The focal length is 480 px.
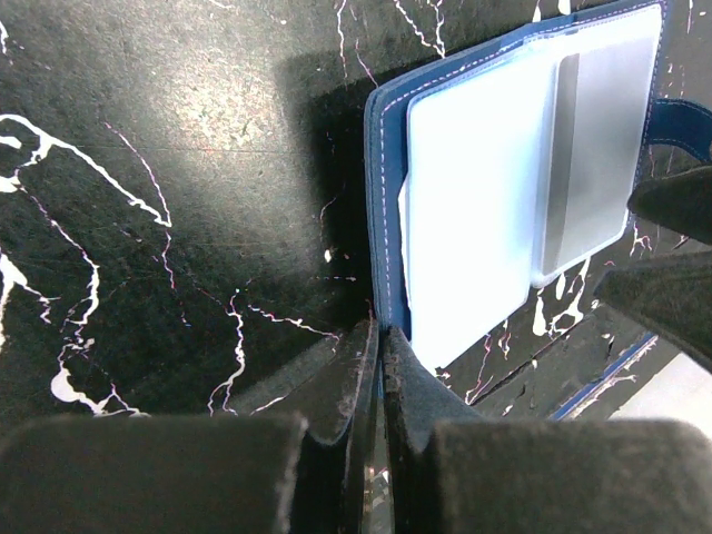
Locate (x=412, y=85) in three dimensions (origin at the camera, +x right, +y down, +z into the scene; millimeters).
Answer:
(13, -43, 112)

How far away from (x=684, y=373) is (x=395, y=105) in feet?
1.362

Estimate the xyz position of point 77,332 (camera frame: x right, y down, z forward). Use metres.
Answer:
(-0.065, 0.015, 0.116)

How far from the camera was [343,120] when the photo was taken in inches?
5.10

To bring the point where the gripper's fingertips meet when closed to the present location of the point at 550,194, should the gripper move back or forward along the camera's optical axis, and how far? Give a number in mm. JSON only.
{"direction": "forward", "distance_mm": 19}

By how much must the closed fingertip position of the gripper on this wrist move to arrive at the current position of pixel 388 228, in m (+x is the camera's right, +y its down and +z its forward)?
(0.001, -0.029, -0.026)

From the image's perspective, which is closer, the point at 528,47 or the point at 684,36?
the point at 528,47

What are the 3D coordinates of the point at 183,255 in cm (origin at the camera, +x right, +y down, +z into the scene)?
(-4.3, -0.3, 12.2)

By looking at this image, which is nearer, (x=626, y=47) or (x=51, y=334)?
(x=51, y=334)

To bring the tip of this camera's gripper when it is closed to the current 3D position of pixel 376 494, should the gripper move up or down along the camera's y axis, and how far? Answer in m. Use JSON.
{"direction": "down", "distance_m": 0.029}

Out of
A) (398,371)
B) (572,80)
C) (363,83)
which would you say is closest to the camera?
(398,371)

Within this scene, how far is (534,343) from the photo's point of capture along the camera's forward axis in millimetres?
235

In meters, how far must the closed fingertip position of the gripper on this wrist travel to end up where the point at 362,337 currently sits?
0.023

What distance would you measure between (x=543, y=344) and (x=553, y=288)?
0.034m

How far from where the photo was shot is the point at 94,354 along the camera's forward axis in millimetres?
120

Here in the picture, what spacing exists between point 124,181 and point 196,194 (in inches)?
0.62

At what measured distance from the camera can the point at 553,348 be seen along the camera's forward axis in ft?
0.829

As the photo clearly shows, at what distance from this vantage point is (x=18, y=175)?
9.8 centimetres

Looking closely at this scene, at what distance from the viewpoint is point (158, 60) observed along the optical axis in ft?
0.335

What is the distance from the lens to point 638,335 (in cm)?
30.7

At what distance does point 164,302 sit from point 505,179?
104 mm

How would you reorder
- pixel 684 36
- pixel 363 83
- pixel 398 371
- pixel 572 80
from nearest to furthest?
pixel 398 371 → pixel 363 83 → pixel 572 80 → pixel 684 36

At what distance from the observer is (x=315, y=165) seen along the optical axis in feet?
0.429

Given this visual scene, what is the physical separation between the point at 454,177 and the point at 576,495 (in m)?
0.110

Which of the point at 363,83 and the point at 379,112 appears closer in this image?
the point at 379,112

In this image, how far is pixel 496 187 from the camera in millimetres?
146

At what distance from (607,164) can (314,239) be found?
12.5 cm
